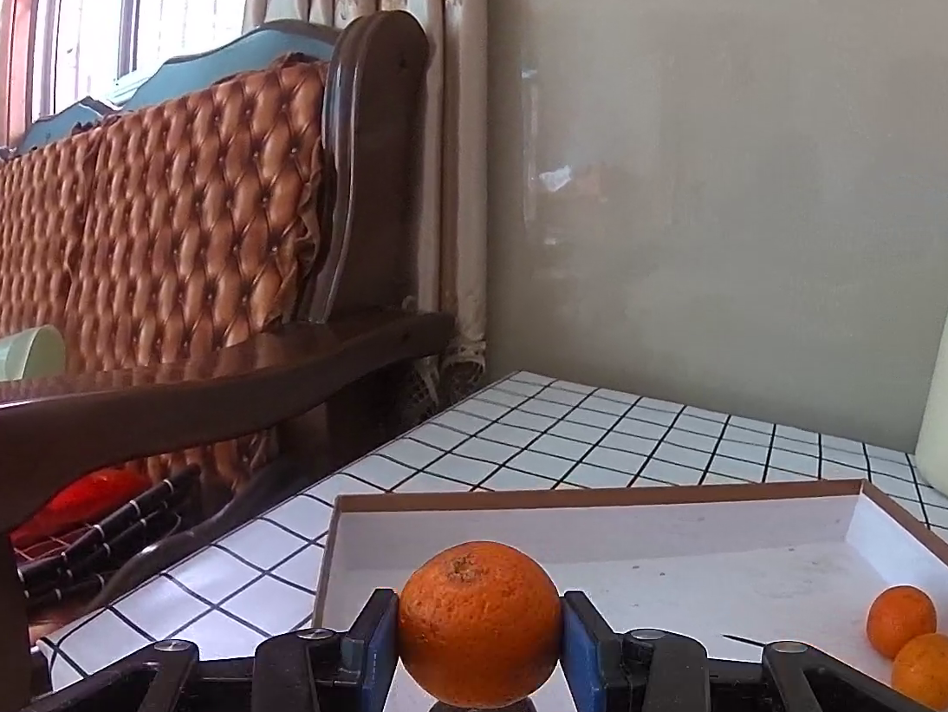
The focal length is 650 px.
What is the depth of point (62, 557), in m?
0.478
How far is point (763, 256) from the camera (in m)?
0.583
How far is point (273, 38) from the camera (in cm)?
63.7
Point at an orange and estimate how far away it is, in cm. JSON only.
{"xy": [478, 611], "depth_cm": 12.6}
